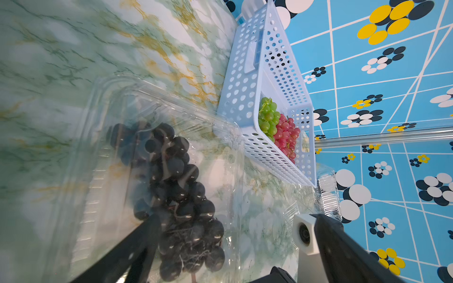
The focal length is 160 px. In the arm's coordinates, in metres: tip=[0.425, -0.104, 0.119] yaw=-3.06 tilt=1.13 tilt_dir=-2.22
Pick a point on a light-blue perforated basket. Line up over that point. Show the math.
Light-blue perforated basket: pixel (240, 97)
Going straight down, the gripper lands at: (166, 210)
Error right in the image ≈ 0.087 m
Error up in the image ≈ 0.126 m
Image right, in the arm's axes = (cos(yaw), sin(yaw)) = (cos(-3.06), sin(-3.06)) = (-0.997, -0.082)
Image up, in the arm's axes = (-sin(yaw), cos(yaw)) = (0.082, -0.997)
Move = error right × image right + error up × image up = 0.087 × (-0.997, -0.082) + 0.126 × (0.082, -0.997) = (-0.076, -0.133) m
Goal = tip + move = (0.425, -0.104) + (-0.076, -0.133) = (0.349, -0.237) m
Length of the move = √((-0.076)² + (-0.133)²) = 0.153 m
Lined up before moving (within 0.02 m)? 0.153 ≥ 0.02, so no
